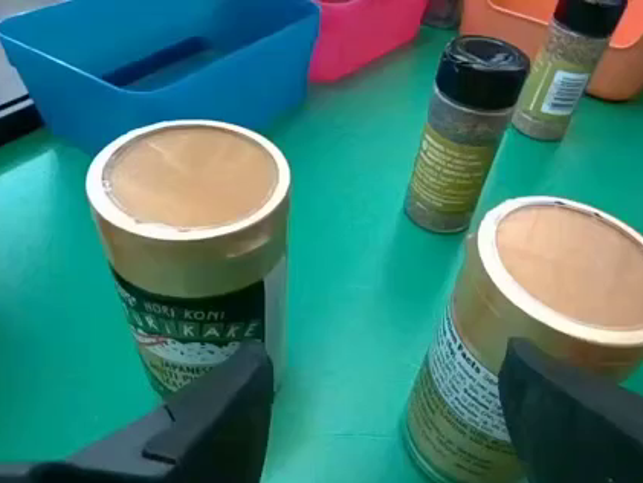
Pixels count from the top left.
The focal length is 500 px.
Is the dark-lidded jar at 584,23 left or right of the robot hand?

right

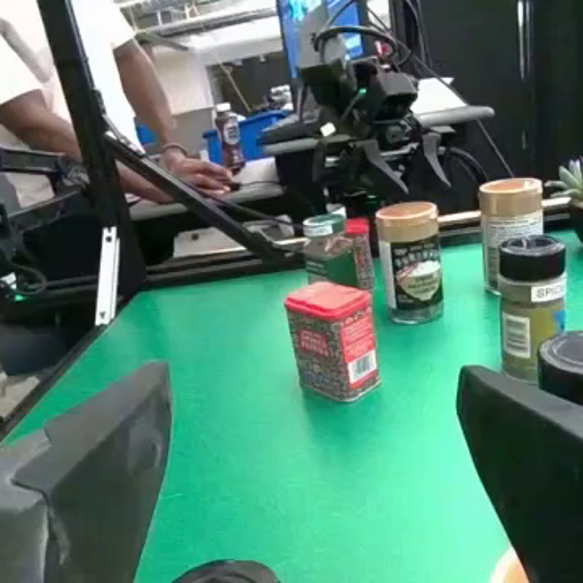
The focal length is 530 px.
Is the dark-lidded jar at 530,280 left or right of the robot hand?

right

